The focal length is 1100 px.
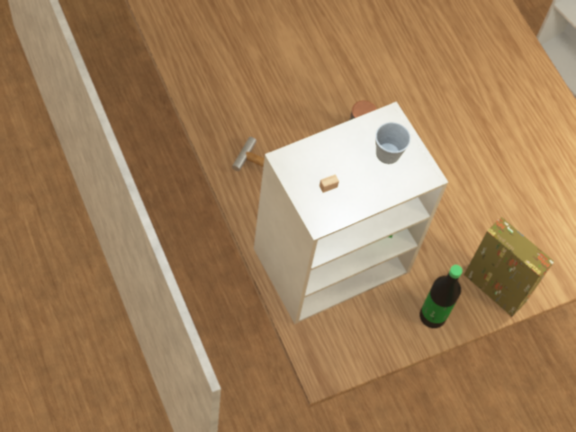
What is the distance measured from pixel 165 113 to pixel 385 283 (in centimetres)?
138.9

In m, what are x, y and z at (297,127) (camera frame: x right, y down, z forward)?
(0.028, -0.265, 3.287)

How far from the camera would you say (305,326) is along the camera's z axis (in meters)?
2.994

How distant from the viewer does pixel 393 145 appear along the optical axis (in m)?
2.668

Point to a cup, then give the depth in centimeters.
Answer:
(391, 142), 266.4 centimeters

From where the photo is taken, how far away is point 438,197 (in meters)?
2.694

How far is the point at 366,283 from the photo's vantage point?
305.4 cm

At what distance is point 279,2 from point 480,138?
2.536 feet

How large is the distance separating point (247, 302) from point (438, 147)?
3.002 feet

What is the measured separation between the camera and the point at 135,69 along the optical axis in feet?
13.741

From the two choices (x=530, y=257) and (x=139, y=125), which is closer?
(x=530, y=257)

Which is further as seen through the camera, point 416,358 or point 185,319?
point 416,358

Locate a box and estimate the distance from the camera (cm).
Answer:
(508, 266), 289.8 cm

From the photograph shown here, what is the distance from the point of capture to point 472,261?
118.76 inches

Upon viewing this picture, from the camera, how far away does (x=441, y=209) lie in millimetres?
3197

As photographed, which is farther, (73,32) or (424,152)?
(73,32)

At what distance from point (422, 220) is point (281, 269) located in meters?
0.400

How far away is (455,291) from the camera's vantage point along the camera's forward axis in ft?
9.317

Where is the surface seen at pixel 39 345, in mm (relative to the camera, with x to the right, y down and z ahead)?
(-825, 428, 3651)
